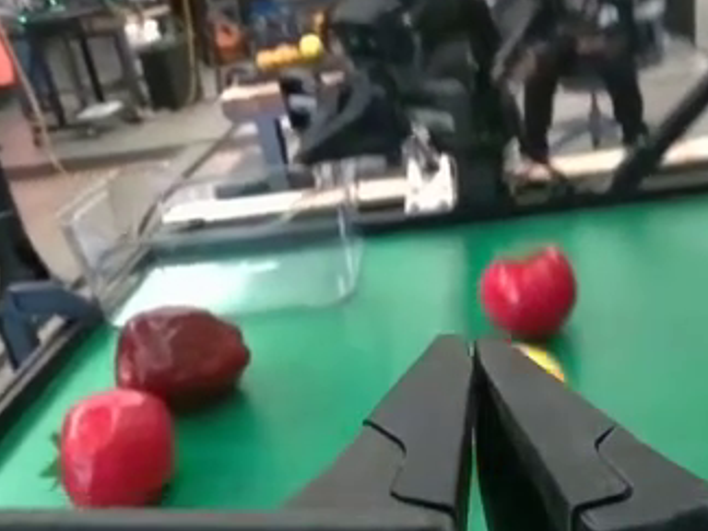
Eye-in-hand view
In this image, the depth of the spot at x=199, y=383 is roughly 0.474 m.
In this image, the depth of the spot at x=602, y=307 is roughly 0.525 m.
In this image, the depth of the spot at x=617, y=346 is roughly 0.474 m.
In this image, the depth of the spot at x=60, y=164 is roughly 4.754 m.
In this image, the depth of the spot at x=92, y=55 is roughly 5.033 m.
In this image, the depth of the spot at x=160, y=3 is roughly 4.991 m.
